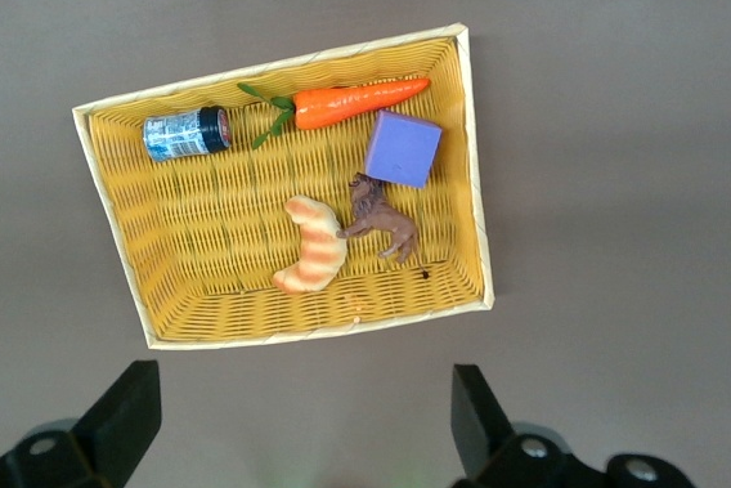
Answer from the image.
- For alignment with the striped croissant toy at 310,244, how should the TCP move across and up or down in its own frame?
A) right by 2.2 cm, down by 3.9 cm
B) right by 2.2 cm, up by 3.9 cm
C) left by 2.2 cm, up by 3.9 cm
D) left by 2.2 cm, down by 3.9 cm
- D) left by 2.2 cm, down by 3.9 cm
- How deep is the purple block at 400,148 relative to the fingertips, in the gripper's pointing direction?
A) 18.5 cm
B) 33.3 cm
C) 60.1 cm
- B) 33.3 cm
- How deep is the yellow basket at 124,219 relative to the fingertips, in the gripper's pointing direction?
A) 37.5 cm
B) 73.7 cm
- A) 37.5 cm
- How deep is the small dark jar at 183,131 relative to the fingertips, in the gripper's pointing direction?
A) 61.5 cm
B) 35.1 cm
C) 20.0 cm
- B) 35.1 cm
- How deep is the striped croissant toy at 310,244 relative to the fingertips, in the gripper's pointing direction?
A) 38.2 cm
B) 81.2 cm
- A) 38.2 cm
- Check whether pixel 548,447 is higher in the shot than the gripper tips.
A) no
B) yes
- A) no
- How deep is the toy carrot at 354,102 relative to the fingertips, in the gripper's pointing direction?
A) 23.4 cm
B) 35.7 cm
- B) 35.7 cm
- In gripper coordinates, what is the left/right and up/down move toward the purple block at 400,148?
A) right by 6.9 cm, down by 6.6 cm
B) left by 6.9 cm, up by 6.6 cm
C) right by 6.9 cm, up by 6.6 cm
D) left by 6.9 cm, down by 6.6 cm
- C) right by 6.9 cm, up by 6.6 cm
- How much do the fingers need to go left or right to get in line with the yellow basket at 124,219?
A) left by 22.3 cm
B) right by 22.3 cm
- A) left by 22.3 cm
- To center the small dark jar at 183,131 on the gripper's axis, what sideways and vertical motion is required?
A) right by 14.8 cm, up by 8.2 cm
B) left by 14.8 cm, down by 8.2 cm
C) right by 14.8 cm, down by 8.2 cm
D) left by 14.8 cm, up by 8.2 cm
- D) left by 14.8 cm, up by 8.2 cm
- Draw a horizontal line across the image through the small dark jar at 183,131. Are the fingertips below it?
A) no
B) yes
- B) yes
